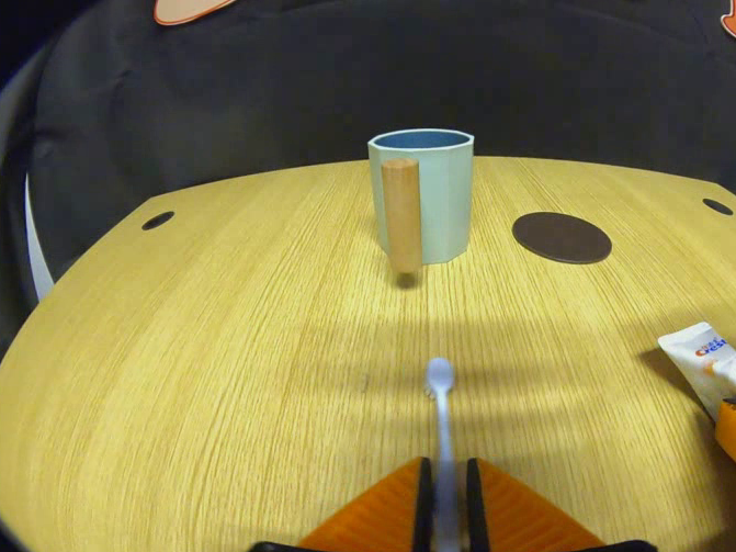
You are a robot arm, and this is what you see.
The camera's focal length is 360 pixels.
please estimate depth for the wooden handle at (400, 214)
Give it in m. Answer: 0.200 m
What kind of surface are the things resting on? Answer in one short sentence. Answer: They are on a light, yellowish wood-grain tabletop.
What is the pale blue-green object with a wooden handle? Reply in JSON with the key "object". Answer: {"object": "mug"}
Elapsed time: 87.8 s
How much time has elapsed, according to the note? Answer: 87.8 seconds
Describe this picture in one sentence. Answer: A gripper with orange fingers holds a toothbrush over a wood-grain tabletop, with a pale blue-green mug ahead and a toothpaste tube off to the right.
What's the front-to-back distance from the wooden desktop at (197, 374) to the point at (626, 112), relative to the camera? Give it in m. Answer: 0.149 m
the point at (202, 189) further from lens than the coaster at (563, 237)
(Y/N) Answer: Y
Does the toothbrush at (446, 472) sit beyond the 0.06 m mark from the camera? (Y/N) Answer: Y
